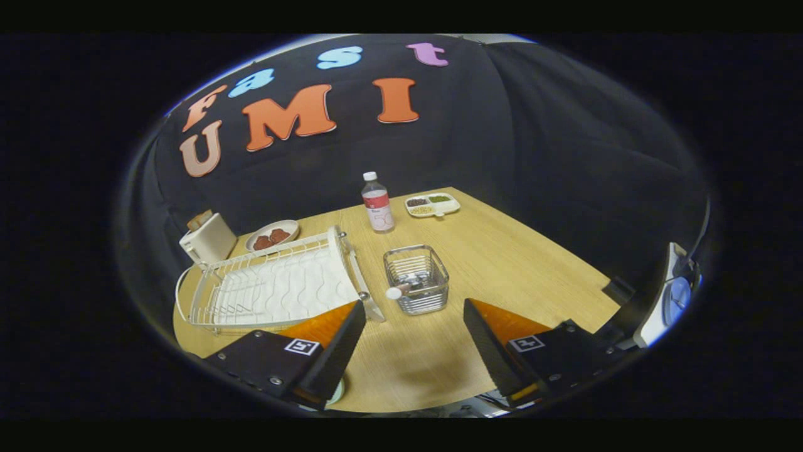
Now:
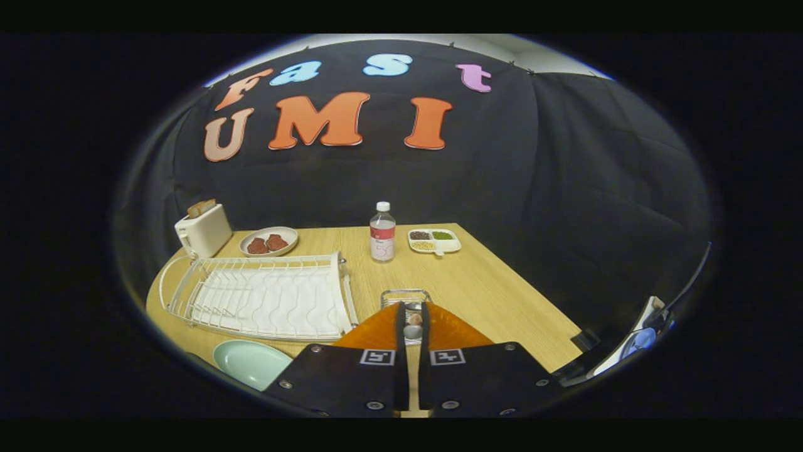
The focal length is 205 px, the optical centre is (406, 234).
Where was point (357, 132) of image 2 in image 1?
[329, 119]
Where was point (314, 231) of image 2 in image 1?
[313, 218]
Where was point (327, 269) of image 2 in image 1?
[329, 245]
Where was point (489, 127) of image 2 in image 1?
[458, 89]
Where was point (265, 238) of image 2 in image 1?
[268, 235]
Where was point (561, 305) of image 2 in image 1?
[575, 253]
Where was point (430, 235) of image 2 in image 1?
[427, 200]
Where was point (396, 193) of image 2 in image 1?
[383, 168]
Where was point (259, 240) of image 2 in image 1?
[263, 237]
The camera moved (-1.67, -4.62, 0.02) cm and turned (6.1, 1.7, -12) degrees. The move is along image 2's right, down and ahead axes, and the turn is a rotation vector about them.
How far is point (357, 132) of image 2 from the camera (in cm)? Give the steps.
In image 1: (329, 119)
Lens distortion: too large to triangulate
Depth ≈ 60.8 cm
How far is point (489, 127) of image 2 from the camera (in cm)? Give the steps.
In image 1: (458, 89)
Lens distortion: too large to triangulate
Depth ≈ 67.9 cm
